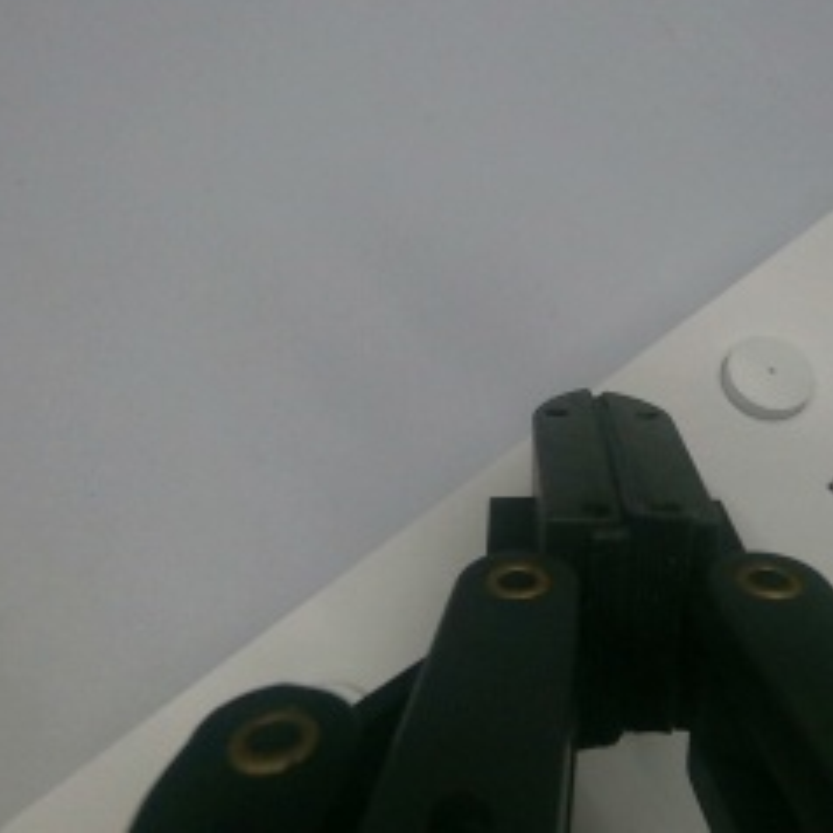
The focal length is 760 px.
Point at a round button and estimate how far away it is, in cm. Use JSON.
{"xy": [764, 369], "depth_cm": 12.2}
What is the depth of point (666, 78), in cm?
20.7
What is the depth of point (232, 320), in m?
0.16
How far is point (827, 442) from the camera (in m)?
0.12
